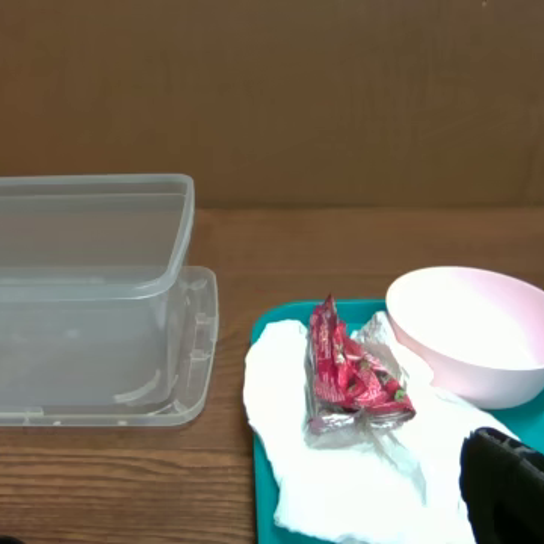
From the end effector fingertips to the red snack wrapper near x=357, y=395 it is 21.9 centimetres.
The white napkin near x=357, y=497 lies ahead of the gripper tips, along the gripper axis, by 10.4 centimetres.
To aim the arm at the white napkin near x=357, y=497, jog it 6.6 centimetres right and 14.1 centimetres down.
